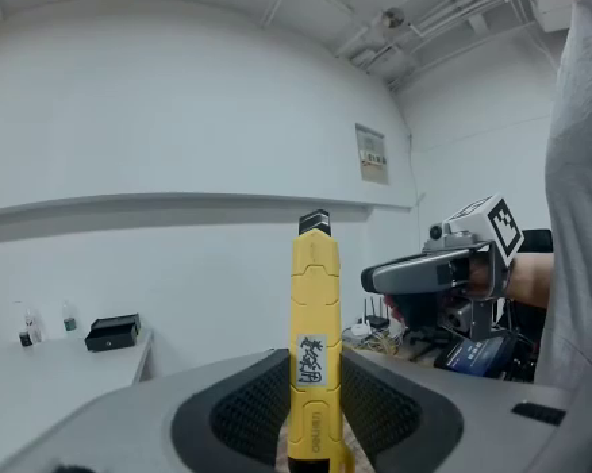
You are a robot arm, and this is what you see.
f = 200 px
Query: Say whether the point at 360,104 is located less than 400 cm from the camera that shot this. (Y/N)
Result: Y.
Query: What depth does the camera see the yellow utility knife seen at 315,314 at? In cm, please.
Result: ~9.9 cm.
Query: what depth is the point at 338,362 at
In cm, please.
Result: ~9.1 cm.
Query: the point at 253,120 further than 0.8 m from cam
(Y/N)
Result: Y.
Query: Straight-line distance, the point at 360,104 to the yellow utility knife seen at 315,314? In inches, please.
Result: ~83.3 in.
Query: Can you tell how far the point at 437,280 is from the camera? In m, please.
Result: ~0.143 m.
